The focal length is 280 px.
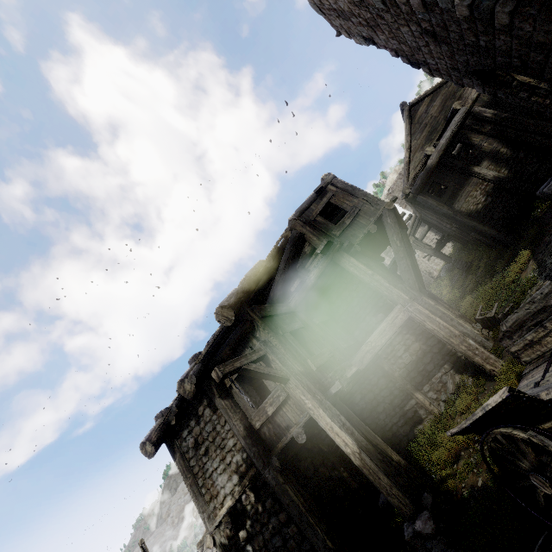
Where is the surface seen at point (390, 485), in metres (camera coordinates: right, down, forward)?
(1.75, 3.21, 4.23)

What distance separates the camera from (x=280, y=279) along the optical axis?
9500 mm

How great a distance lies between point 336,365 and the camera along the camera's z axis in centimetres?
779

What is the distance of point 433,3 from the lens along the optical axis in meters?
6.55

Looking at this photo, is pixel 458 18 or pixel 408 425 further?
pixel 408 425

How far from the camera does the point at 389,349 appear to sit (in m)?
9.81

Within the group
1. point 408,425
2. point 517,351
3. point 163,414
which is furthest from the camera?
point 408,425

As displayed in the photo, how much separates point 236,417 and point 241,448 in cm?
78

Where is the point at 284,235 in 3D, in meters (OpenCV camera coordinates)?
(0.27, -1.36, 9.15)

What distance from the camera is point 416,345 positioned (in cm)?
938

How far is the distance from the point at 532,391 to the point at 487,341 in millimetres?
6031

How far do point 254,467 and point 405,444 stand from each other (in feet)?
18.9

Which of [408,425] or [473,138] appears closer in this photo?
[408,425]

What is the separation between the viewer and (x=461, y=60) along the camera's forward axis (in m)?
8.77

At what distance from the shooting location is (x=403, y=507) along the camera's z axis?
4137mm

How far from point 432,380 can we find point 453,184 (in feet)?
39.3

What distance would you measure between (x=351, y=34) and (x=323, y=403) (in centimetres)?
1361

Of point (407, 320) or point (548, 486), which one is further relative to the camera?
point (407, 320)

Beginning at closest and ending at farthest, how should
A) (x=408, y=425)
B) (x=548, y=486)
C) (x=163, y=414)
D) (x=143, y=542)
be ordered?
1. (x=548, y=486)
2. (x=163, y=414)
3. (x=408, y=425)
4. (x=143, y=542)

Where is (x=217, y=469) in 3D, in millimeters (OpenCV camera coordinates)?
(-1568, 5215, 7434)

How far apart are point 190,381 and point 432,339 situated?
7.67m

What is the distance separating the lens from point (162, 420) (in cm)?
792

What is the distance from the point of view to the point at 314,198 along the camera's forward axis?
11625 millimetres
